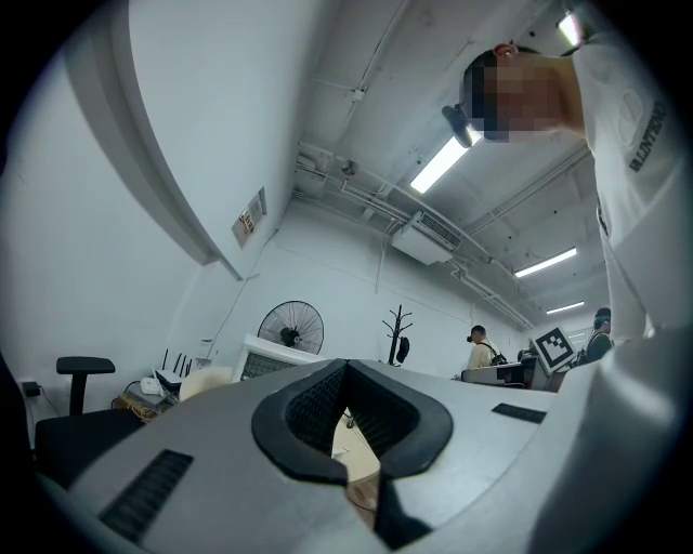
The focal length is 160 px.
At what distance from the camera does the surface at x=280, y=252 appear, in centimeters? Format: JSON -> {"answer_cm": 220.1}
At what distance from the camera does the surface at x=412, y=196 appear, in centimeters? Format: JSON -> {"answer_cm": 191.1}
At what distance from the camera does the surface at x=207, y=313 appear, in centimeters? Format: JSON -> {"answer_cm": 130.1}
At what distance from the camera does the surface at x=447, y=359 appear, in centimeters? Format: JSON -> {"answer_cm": 254.7}
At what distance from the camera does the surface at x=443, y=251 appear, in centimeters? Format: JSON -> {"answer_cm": 242.7}
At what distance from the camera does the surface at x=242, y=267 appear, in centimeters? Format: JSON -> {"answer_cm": 168.0}
